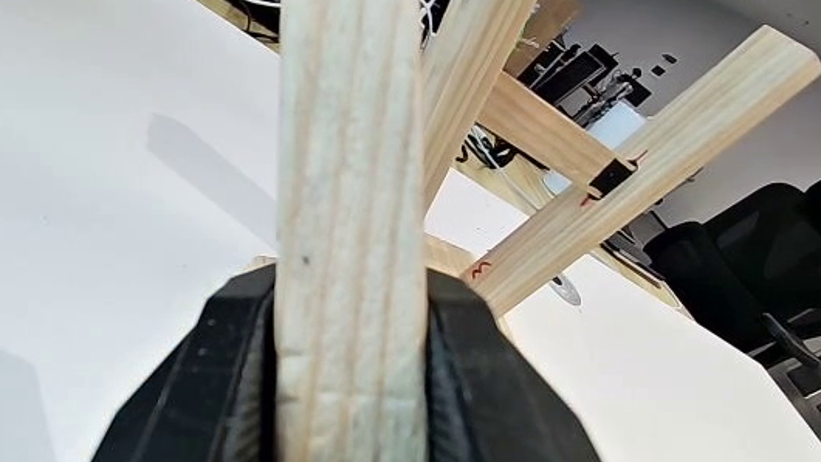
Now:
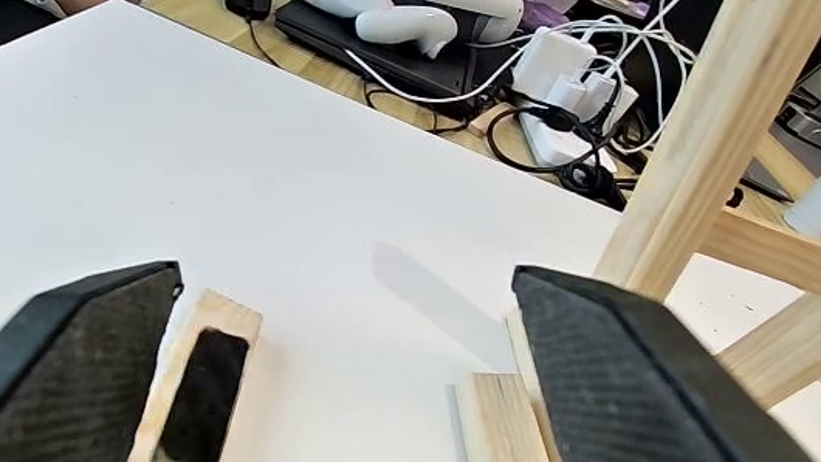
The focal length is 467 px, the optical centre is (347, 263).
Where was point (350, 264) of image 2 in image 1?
[114, 126]
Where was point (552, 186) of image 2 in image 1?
hidden
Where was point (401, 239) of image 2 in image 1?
[190, 117]
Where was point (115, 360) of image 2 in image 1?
on the gripper
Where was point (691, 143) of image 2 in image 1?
out of view
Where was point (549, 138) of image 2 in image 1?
hidden
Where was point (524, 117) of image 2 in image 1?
hidden
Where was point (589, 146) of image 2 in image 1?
hidden
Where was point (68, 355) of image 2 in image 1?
on the gripper
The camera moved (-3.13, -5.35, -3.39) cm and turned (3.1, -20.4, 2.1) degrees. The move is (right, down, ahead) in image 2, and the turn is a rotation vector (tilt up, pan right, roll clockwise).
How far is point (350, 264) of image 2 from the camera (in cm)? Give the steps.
Match in image 1: (114, 126)
Lens distortion: small
With the camera's turn undone = (114, 126) rotated by (-3.1, 20.4, -2.1) degrees = (295, 170)
Parallax in y = 170 - 264 = -94 px
Pixels from centre = 170 - 263 = -93 px
Depth = (focal length * move down - pixels from centre * move ahead) / parallax = (467 * (-5.35) - (-93) * (-3.39)) / (-94) = (-2498.45 - 315.27) / (-94) = -2813.72 / (-94) = 29.9 cm
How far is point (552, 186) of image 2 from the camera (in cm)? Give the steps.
Match in image 1: hidden, so can't triangulate
Depth ~ 47.6 cm
